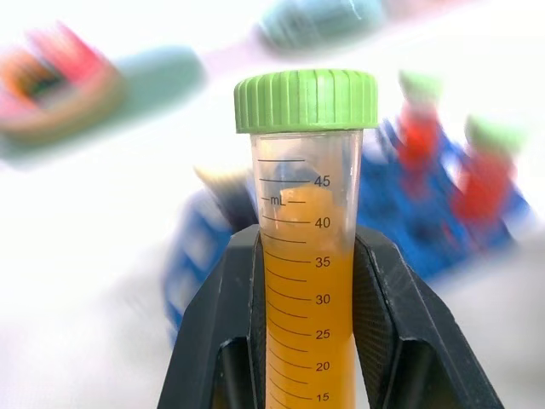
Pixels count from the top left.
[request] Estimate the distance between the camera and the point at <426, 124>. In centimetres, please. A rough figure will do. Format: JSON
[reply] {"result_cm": 22}
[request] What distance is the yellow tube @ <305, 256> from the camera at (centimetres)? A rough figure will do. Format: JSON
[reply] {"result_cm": 8}
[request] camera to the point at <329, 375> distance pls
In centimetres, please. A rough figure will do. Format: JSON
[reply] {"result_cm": 9}
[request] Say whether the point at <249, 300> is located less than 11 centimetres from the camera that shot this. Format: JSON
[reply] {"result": true}
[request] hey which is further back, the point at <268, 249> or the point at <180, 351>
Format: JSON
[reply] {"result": "point at <268, 249>"}
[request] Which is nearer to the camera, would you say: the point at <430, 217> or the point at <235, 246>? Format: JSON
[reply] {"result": "point at <235, 246>"}
